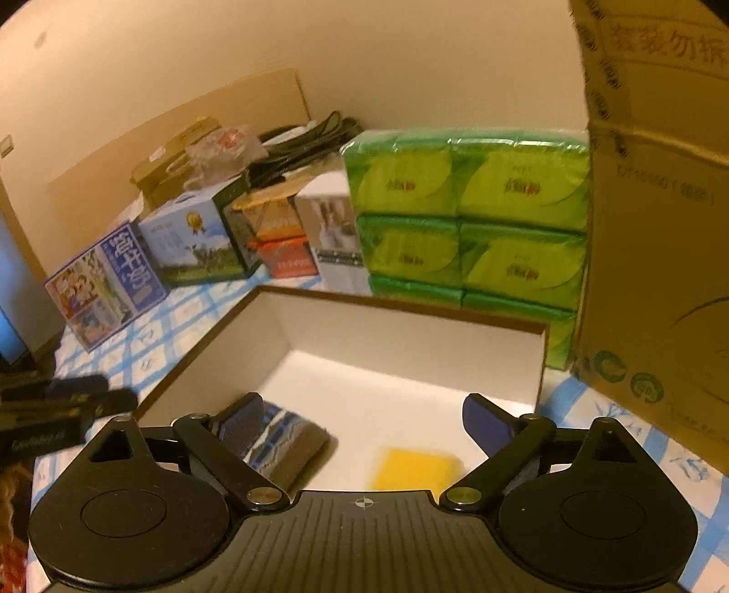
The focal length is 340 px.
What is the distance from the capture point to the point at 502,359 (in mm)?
293

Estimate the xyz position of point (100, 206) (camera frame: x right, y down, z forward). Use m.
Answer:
(-1.155, -0.474, 1.112)

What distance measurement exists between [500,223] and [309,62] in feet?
4.83

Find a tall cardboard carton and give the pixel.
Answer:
(655,227)

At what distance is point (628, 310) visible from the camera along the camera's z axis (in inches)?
9.09

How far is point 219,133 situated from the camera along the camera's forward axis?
109.0 centimetres

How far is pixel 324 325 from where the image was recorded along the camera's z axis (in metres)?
0.40

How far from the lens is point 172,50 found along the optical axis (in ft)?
3.37

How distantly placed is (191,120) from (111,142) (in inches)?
15.09

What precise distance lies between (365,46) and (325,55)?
0.28 meters

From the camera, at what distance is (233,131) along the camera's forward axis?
1.06 metres

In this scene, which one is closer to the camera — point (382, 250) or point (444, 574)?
point (444, 574)

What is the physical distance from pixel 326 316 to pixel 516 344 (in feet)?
0.69

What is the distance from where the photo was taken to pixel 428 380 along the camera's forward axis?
373 mm

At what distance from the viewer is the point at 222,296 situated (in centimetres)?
68.4

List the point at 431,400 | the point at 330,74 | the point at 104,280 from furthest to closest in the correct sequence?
1. the point at 330,74
2. the point at 104,280
3. the point at 431,400

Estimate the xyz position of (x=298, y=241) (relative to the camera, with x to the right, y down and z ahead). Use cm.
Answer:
(-11.7, -13.1, 60.0)

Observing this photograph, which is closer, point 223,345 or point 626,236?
point 626,236
